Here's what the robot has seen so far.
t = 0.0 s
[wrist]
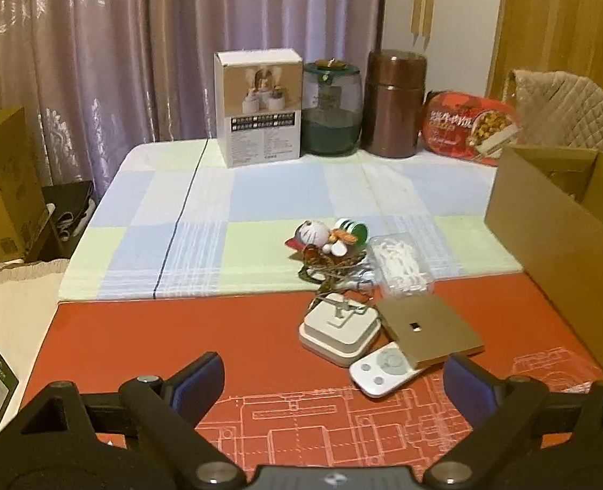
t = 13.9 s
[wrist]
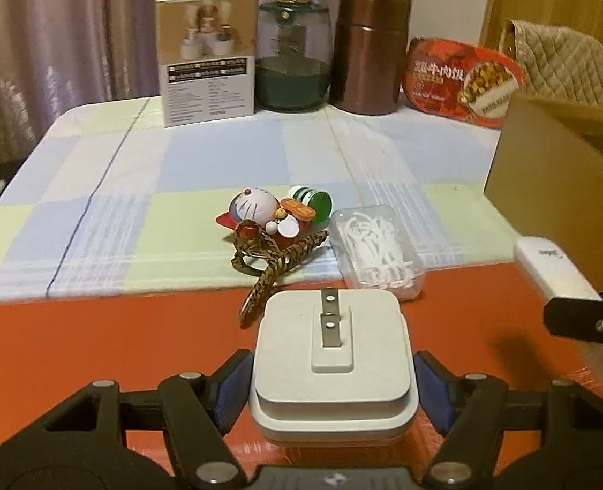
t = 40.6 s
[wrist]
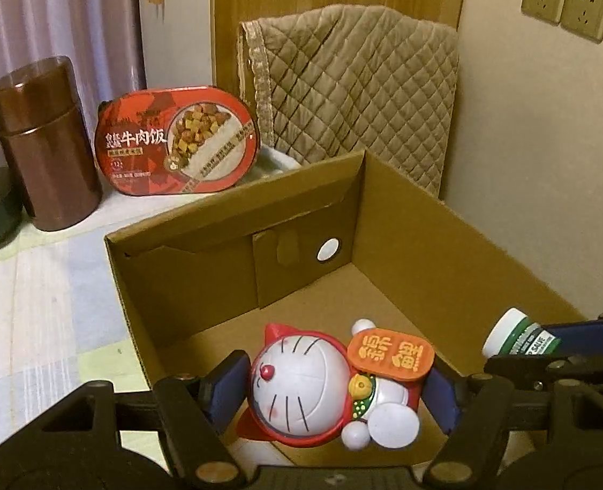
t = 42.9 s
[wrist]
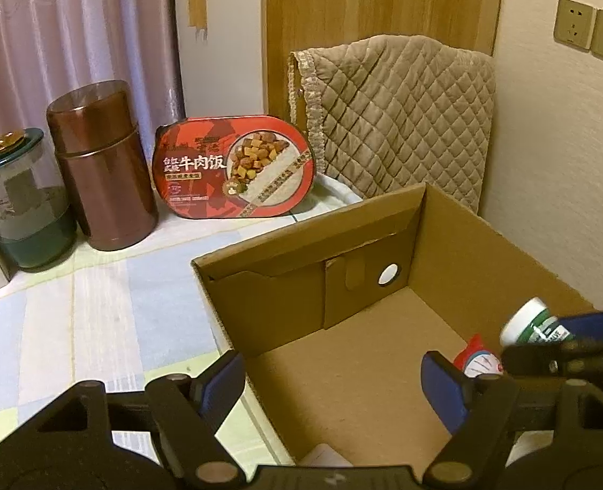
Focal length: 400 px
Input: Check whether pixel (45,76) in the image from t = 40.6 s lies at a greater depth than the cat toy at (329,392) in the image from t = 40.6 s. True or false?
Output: true
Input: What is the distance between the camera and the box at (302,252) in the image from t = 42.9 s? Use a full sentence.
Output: The box at (302,252) in the image from t = 42.9 s sits 302 mm from the camera.
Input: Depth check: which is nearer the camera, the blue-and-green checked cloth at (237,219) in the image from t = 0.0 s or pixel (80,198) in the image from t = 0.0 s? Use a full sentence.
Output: Between the blue-and-green checked cloth at (237,219) in the image from t = 0.0 s and pixel (80,198) in the image from t = 0.0 s, the one that comes first in depth is the blue-and-green checked cloth at (237,219) in the image from t = 0.0 s.
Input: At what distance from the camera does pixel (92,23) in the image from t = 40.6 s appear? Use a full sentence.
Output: The camera sees pixel (92,23) in the image from t = 40.6 s at a depth of 1021 mm.
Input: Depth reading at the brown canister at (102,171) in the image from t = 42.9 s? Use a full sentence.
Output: The brown canister at (102,171) in the image from t = 42.9 s is at a depth of 420 mm.
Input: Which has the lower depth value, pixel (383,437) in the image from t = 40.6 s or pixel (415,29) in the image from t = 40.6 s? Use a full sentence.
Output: Comparing pixel (383,437) in the image from t = 40.6 s with pixel (415,29) in the image from t = 40.6 s, the nearer to the camera is pixel (383,437) in the image from t = 40.6 s.
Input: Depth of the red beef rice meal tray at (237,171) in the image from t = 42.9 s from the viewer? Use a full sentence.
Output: The red beef rice meal tray at (237,171) in the image from t = 42.9 s is at a depth of 490 mm.
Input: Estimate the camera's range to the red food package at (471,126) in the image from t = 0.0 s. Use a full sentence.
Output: The distance from the camera to the red food package at (471,126) in the image from t = 0.0 s comes out to 698 mm.
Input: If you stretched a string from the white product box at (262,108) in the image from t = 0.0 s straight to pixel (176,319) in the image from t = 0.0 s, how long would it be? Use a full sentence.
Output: The distance separating the white product box at (262,108) in the image from t = 0.0 s and pixel (176,319) in the image from t = 0.0 s is roughly 382 mm.
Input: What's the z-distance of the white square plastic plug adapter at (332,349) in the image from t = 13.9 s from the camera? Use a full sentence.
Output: The distance from the camera to the white square plastic plug adapter at (332,349) in the image from t = 13.9 s is 132 mm.
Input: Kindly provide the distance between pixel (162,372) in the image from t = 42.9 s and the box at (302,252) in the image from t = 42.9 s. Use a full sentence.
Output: The estimated distance from the box at (302,252) in the image from t = 42.9 s to pixel (162,372) in the image from t = 42.9 s is 175 mm.
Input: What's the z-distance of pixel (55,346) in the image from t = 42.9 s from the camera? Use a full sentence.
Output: The picture puts pixel (55,346) in the image from t = 42.9 s at a depth of 358 mm.
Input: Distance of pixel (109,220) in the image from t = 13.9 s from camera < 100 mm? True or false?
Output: false
